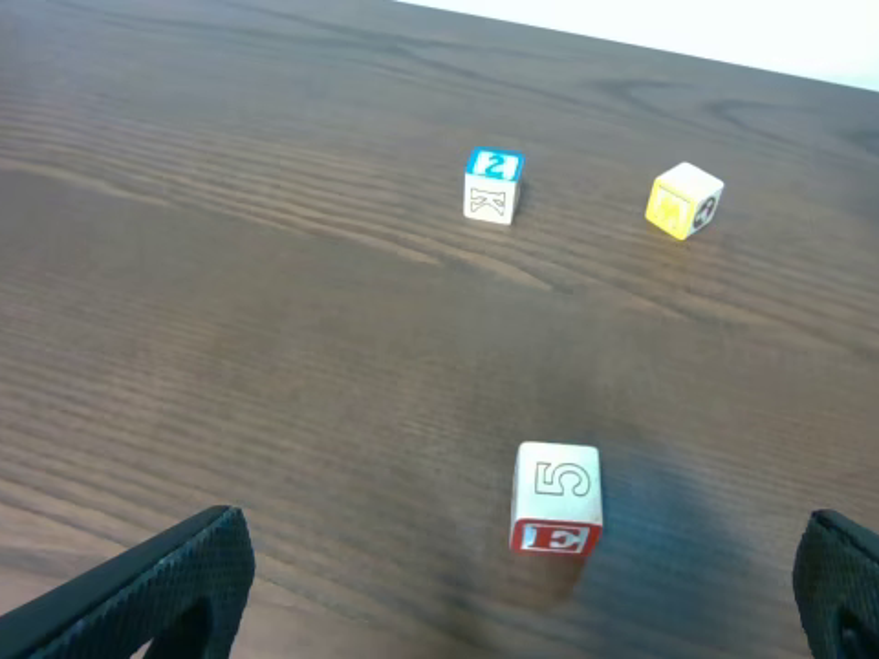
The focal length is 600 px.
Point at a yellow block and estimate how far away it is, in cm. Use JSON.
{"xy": [671, 209], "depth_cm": 35.0}
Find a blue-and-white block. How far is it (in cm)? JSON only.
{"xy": [497, 165], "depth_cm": 33.2}
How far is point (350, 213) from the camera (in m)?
0.345
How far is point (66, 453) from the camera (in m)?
0.230
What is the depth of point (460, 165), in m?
0.388
